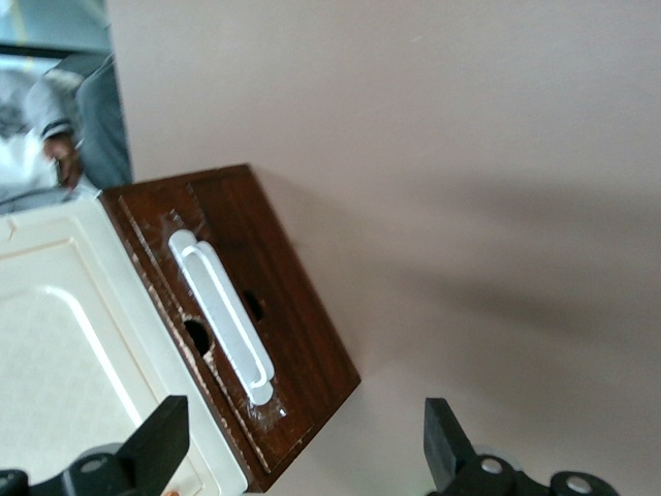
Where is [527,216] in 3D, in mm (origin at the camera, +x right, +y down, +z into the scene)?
(189, -37, 389)

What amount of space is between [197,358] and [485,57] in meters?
0.40

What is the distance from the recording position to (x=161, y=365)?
1.284 feet

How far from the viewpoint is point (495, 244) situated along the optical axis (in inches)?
16.32

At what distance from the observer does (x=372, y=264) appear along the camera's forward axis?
0.51 metres

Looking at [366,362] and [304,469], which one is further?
[304,469]

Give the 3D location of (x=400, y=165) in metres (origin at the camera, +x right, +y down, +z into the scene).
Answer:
(0.073, -0.097, 0.439)

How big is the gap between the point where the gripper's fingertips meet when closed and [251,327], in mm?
286

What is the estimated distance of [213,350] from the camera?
0.42m

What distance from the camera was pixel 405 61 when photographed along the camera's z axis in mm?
398

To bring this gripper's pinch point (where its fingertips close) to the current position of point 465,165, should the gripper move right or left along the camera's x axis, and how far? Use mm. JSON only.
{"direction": "right", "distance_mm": 145}

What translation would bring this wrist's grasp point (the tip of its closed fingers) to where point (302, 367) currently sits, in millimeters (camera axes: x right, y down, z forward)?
(-27, 90, 339)

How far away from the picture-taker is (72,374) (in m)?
0.34

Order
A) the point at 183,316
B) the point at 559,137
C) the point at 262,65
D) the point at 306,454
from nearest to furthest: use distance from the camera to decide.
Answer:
the point at 559,137 < the point at 183,316 < the point at 262,65 < the point at 306,454

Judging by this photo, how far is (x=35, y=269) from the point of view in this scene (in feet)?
1.12

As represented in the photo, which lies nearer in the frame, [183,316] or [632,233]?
[632,233]

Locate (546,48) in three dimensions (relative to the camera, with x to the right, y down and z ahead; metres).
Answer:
(0.180, -0.173, 0.335)

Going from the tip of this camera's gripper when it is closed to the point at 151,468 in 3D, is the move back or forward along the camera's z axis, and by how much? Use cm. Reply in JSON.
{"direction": "back", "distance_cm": 4.8}

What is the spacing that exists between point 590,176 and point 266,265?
0.36 meters

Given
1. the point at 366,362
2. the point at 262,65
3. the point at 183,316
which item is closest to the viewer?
the point at 183,316

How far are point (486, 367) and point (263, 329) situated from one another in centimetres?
26.8

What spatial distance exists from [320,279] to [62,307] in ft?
1.00

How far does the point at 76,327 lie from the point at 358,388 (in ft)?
1.25

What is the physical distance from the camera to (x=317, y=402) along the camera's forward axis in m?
0.50

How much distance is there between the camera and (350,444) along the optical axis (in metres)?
0.65

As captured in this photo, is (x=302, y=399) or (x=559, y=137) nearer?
(x=559, y=137)

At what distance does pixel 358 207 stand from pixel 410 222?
0.07 metres
